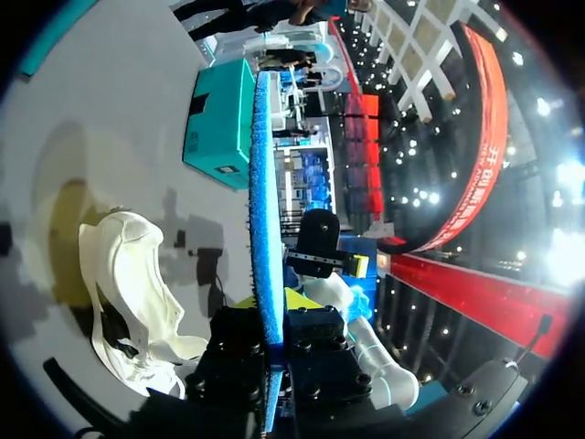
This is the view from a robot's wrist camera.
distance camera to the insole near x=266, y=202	0.06 m
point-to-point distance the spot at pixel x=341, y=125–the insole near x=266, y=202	7.10 m
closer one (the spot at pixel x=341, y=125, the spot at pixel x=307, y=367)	The spot at pixel x=307, y=367
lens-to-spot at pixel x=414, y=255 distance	4.53 m
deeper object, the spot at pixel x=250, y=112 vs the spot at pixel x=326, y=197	The spot at pixel x=326, y=197
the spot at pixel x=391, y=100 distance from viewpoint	5.39 m
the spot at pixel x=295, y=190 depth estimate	6.34 m
